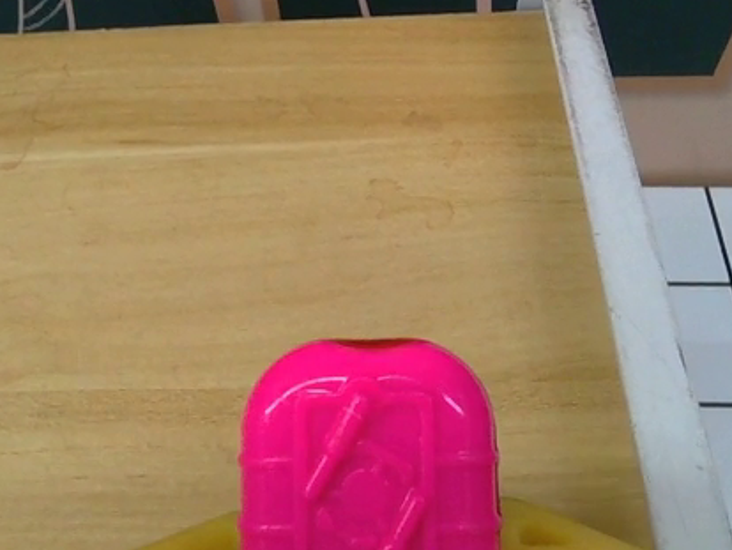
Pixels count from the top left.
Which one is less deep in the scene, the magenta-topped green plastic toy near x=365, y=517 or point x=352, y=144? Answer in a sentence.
In this photo, of the magenta-topped green plastic toy near x=365, y=517 and point x=352, y=144, the one closer to the camera is the magenta-topped green plastic toy near x=365, y=517.
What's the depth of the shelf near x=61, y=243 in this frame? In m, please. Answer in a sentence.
From the lens, the shelf near x=61, y=243 is about 0.173 meters away.
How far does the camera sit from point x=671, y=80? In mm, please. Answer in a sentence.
Relative to the camera, point x=671, y=80 sits at a depth of 512 millimeters.
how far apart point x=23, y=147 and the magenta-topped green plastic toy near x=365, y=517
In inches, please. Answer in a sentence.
Going straight from point x=23, y=147 to the magenta-topped green plastic toy near x=365, y=517 covers 6.7 inches.
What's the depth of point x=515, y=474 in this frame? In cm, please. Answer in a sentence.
In camera coordinates, point x=515, y=474 has a depth of 13.6 centimeters.
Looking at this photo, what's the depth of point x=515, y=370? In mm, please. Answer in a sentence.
Point x=515, y=370 appears at a camera distance of 149 millimeters.
